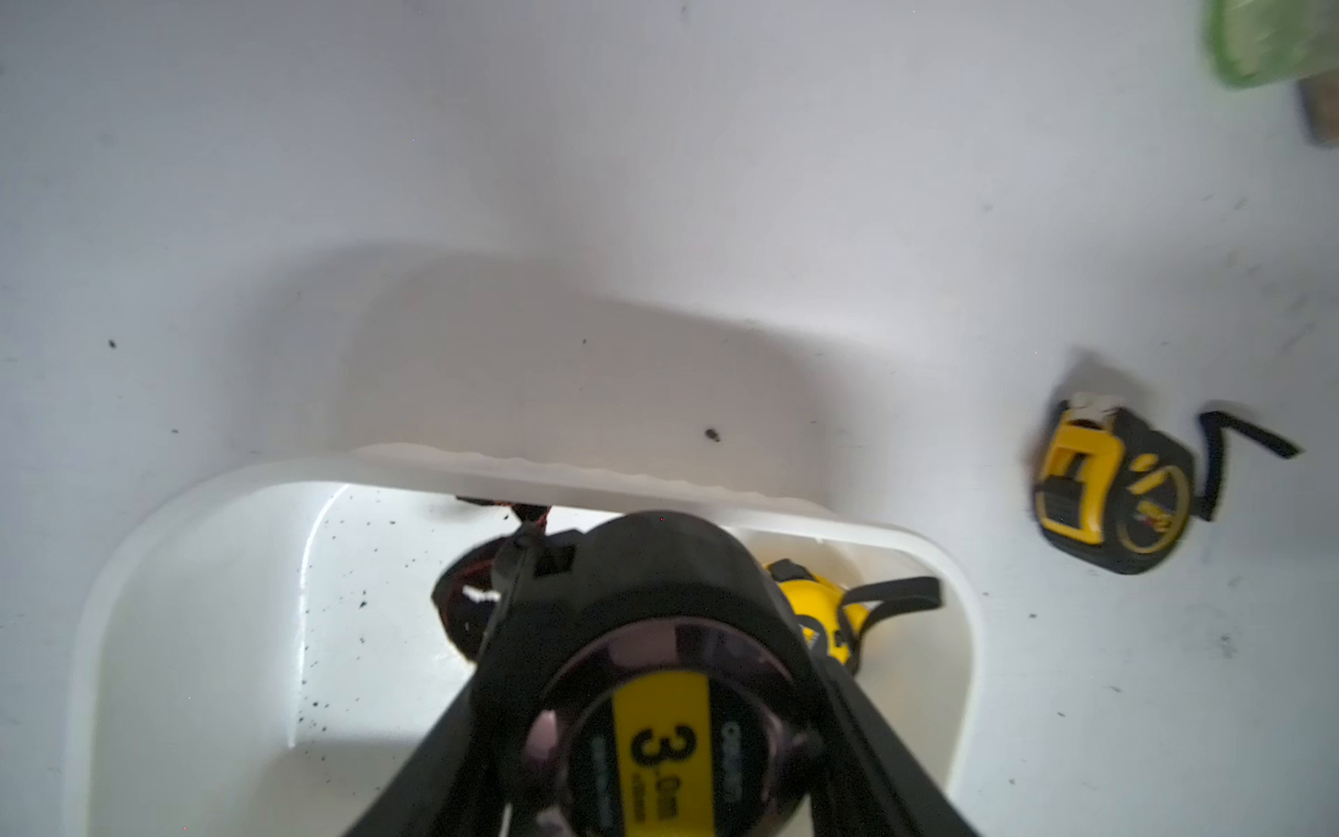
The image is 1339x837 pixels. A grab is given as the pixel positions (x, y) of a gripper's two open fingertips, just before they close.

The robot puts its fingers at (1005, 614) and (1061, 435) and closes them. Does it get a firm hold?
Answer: No

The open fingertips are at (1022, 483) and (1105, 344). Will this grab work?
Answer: No

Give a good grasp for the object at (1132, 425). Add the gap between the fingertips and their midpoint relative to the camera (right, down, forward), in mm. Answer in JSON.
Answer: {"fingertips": [[1050, 571], [1110, 393]], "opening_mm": 86, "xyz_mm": [203, 34, 228]}

